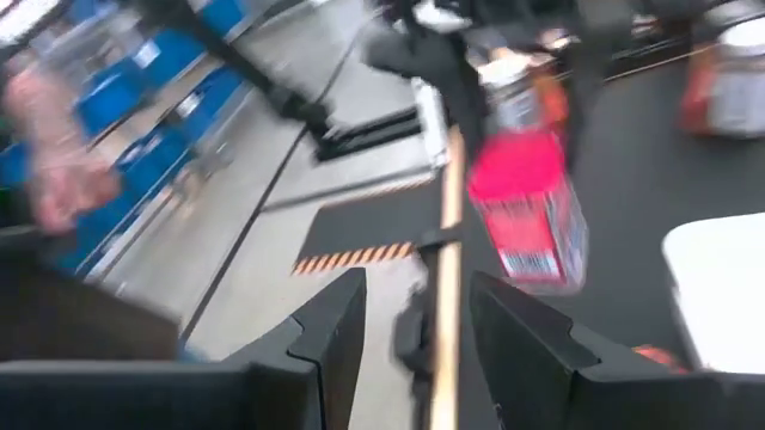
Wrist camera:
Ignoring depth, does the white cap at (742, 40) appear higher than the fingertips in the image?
yes
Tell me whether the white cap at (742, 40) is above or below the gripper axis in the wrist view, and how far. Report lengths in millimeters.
up: 84 mm
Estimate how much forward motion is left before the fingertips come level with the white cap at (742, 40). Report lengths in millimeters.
292 mm
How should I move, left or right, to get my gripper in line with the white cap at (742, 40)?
right
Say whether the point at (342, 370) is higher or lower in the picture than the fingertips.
lower
